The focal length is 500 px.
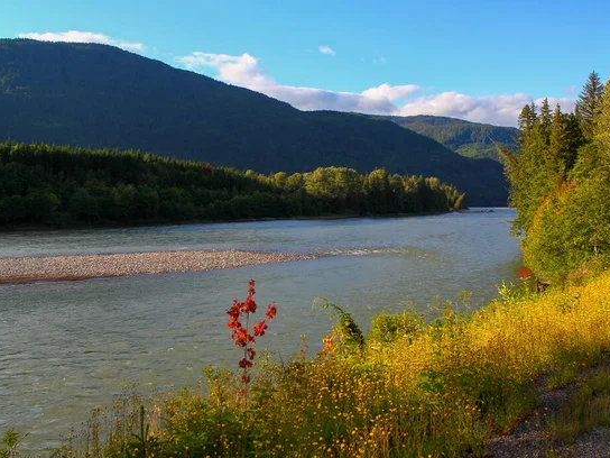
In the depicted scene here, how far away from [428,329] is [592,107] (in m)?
58.3

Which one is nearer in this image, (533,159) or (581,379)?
(581,379)

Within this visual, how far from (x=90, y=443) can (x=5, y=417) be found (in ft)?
13.3

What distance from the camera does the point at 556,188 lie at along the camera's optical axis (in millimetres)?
37402

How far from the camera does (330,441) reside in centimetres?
669

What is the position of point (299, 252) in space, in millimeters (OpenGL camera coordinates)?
(-525, -2343, -51311)

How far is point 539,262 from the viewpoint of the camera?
2999cm

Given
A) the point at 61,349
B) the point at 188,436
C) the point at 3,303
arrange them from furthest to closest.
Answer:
the point at 3,303 → the point at 61,349 → the point at 188,436

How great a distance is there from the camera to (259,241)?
6341 cm

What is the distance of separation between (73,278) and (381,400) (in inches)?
1217

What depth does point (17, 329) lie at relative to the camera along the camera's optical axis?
801 inches

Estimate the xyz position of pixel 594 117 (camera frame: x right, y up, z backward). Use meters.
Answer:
(28.26, 10.88, -49.74)

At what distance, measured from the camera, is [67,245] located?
56991 mm

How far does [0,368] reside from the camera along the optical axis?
49.7 ft

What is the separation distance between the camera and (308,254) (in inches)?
1931

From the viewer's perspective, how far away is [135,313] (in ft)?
76.2

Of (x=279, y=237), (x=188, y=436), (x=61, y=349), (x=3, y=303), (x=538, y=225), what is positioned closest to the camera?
(x=188, y=436)

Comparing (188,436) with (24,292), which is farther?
(24,292)

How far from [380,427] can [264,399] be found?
2.11m

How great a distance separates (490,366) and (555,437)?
2.07m

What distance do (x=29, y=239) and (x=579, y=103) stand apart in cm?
7303

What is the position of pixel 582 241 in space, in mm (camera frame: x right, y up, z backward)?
(14772, -689, -27145)
